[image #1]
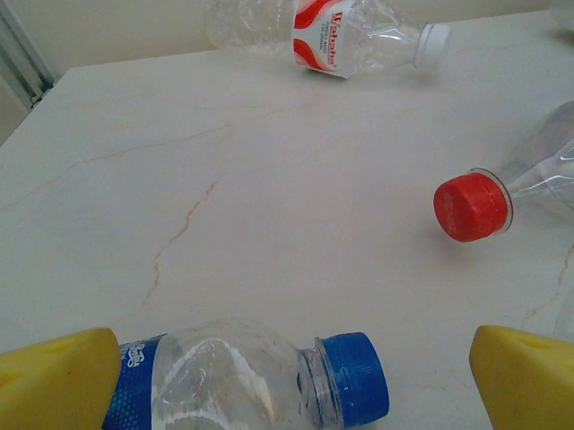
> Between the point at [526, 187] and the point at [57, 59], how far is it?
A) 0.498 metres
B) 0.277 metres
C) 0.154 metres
A
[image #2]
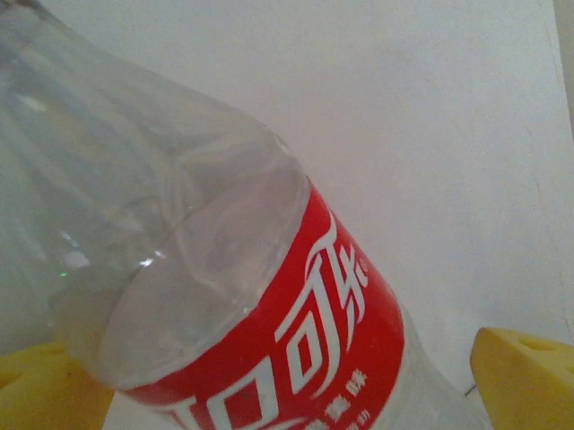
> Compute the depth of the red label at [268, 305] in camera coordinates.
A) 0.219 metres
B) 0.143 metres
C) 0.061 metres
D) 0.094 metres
C
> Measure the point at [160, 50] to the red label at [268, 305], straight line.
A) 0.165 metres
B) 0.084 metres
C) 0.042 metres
B
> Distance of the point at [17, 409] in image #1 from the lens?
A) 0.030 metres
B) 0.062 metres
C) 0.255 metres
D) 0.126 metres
B
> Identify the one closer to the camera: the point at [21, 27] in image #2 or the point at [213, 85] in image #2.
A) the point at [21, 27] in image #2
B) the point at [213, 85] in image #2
A
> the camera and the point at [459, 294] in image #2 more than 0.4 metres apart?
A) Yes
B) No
B
